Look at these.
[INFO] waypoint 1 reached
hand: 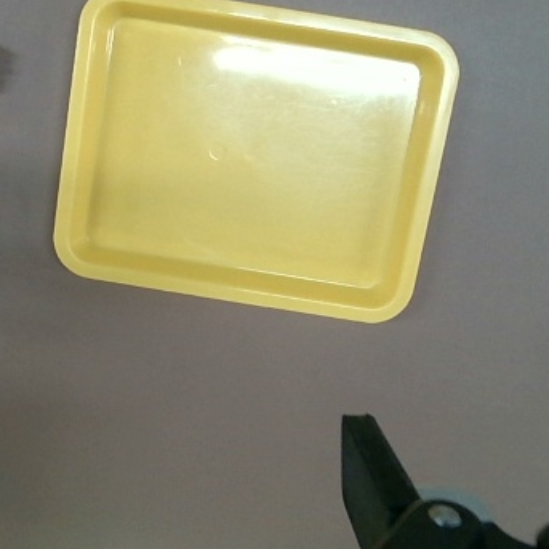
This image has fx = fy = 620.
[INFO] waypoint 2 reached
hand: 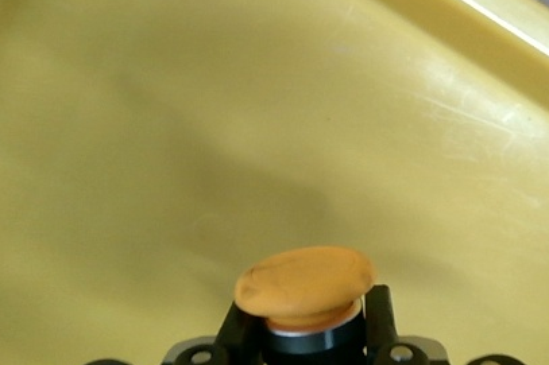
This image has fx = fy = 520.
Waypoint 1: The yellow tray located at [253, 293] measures thirty-three centimetres across.
